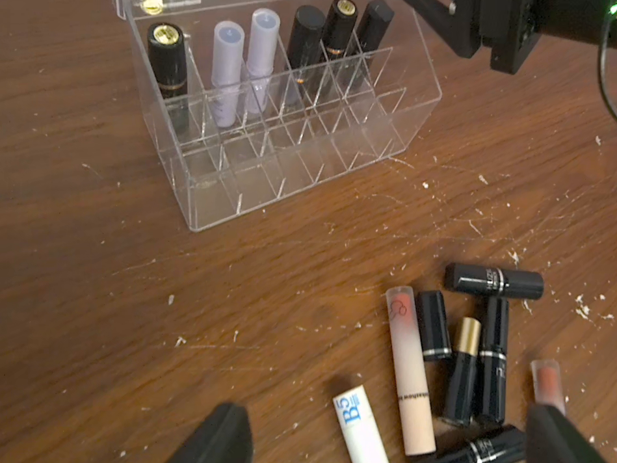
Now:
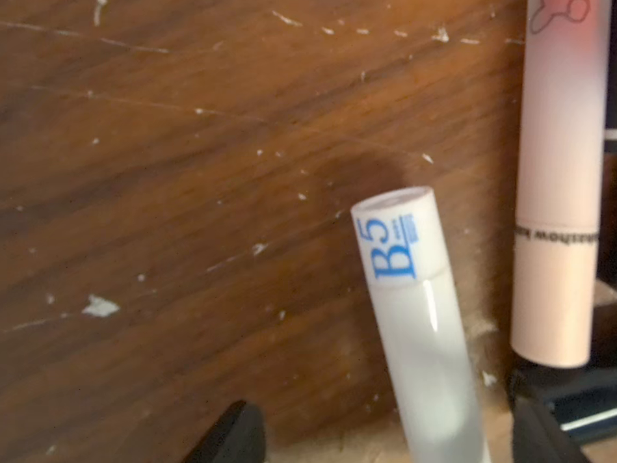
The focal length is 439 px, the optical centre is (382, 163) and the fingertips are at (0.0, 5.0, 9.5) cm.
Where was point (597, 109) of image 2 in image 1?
[418, 344]
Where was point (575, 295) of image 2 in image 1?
[423, 420]
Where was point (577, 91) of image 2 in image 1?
[408, 338]
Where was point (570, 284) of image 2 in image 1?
[420, 415]
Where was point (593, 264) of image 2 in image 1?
[428, 406]
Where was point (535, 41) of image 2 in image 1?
[392, 323]
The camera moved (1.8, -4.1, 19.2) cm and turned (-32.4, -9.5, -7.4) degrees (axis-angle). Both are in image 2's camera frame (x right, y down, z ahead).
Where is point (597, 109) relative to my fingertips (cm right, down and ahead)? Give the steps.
Same point in image 1: (418, 344)
Lens distortion: small
Corrected for the turn = (418, 344) rotated by (32.4, 9.5, 7.4) degrees = (483, 95)
Parallax in x = 483 − 597 = -114 px
Pixels from centre = 483 − 382 = 101 px
Depth = (focal length × move right − pixels from centre × move ahead) / parallax = (439 × 1.8 − 101 × 19.2) / (-114) = (790.2 − 1939.2) / (-114) = -1149 / (-114) = 10.1 cm
Right of the camera = (x − centre x) × depth / focal length = (597 − 382) × 10.1 / 439 = 4.9 cm
Down from the camera = (y − centre y) × depth / focal length = (109 − 163) × 10.1 / 439 = -1.2 cm
Offset = (right, down, depth) − fingertips = (4.9, -1.2, 10.1) − (0.0, 5.0, 9.5) = (4.9, -6.2, 0.6) cm
Is that point where the fingertips would close? no
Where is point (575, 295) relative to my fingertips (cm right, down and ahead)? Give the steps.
Same point in image 1: (423, 420)
Lens distortion: small, but non-square pixels can throw off triangulation
Depth ≈ 10.2 cm
Right of the camera ≈ 4.5 cm
Down from the camera ≈ 2.9 cm
Offset = (right, down, depth) − fingertips = (4.5, 2.9, 10.2) − (0.0, 5.0, 9.5) = (4.5, -2.1, 0.7) cm
Is that point where the fingertips would close? no
